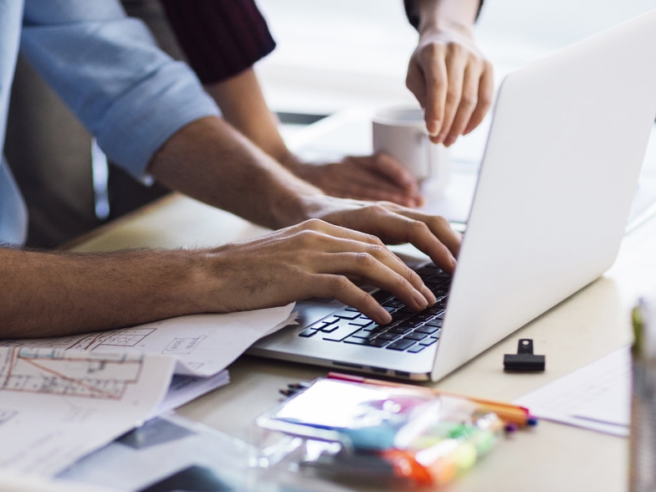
The longest measurement of the pen at (489, 405) is around 14.7 cm.
A straight line from the pen at (489, 405) to the pencil case at (377, 434) would be 10.6 cm long.
